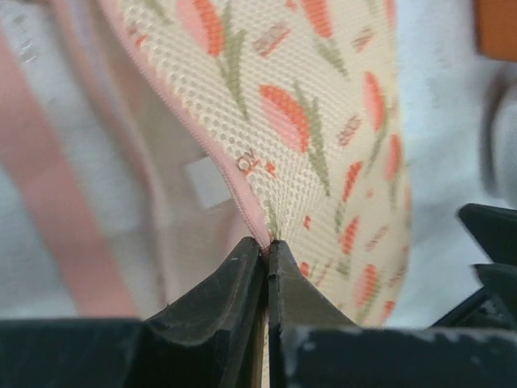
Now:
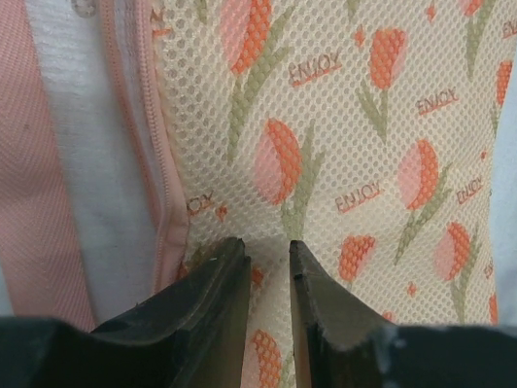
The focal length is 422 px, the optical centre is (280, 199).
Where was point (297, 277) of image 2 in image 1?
on the gripper
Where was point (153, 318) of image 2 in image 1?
on the gripper
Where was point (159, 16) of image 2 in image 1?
moved
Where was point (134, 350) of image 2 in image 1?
on the gripper
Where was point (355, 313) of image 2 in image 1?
on the gripper
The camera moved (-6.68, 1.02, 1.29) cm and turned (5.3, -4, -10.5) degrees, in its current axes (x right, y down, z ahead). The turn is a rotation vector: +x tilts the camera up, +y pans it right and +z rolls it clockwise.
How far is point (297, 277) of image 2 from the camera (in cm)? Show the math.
Same point in image 1: it moves with the camera, so can't triangulate
Depth ≈ 10.7 cm
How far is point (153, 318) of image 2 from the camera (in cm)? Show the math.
Same point in image 1: it moves with the camera, so can't triangulate
Depth ≈ 7.8 cm
